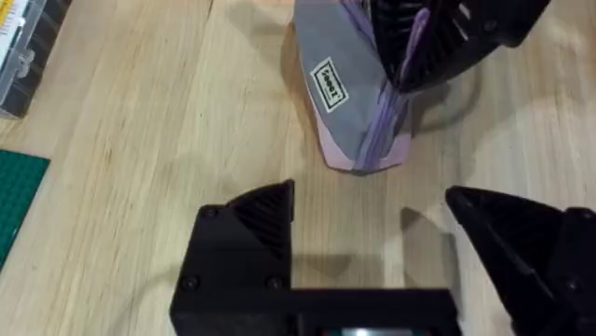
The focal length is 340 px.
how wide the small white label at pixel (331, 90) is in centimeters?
1.7 cm
